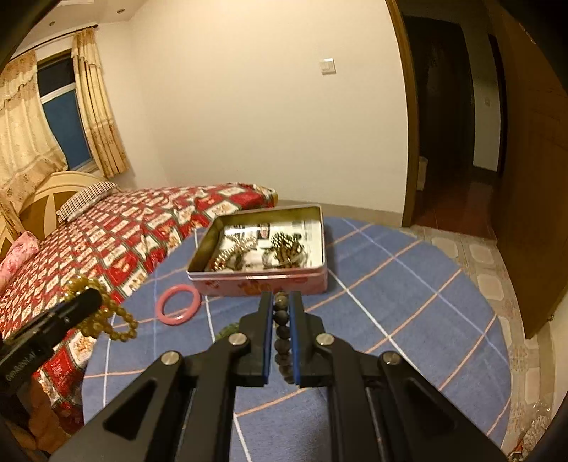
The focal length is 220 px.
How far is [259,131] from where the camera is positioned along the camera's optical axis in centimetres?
140.8

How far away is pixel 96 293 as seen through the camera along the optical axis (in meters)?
0.121

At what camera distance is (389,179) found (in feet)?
3.897

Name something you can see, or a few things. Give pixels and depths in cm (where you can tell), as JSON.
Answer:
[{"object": "tin", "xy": [262, 280], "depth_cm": 27.5}, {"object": "bangle", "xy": [180, 306]}, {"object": "golden beads", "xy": [114, 319]}]

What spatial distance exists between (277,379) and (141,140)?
2.552 m

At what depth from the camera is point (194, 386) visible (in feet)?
0.201

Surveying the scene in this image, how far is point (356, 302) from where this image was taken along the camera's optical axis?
0.253m

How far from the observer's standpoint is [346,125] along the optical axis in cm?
111.8

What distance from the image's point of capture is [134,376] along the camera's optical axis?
20.0 centimetres

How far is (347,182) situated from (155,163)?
6.719 ft

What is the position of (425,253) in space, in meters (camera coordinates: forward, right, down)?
(0.276, 0.225, 0.016)

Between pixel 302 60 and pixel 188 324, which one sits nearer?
pixel 188 324

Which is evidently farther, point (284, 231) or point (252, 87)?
point (252, 87)

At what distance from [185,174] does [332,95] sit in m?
1.637

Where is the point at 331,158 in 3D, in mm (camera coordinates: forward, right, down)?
(1300, 348, -541)

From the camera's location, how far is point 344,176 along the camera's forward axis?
4.379 feet

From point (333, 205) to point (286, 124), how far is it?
25.94 inches

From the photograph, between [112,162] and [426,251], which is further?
[112,162]
